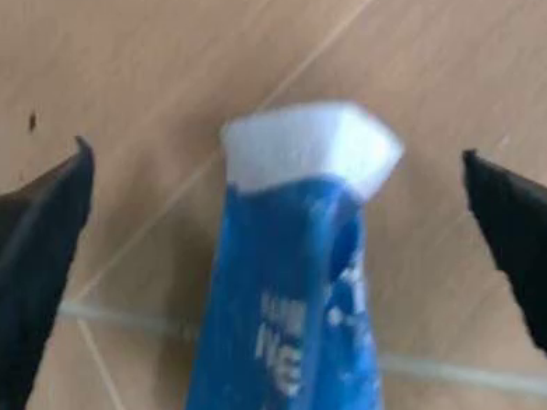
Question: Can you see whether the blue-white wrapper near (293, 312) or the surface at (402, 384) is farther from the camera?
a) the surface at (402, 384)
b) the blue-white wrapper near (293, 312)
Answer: a) the surface at (402, 384)

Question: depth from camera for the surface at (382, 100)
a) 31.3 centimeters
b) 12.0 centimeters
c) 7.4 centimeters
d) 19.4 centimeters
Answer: d) 19.4 centimeters

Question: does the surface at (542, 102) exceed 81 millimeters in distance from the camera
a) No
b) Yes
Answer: b) Yes

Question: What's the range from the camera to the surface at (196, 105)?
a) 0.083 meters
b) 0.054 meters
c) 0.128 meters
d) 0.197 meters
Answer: d) 0.197 meters

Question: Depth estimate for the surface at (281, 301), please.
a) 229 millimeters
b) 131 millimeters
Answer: b) 131 millimeters

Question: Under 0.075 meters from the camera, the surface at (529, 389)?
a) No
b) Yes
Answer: a) No

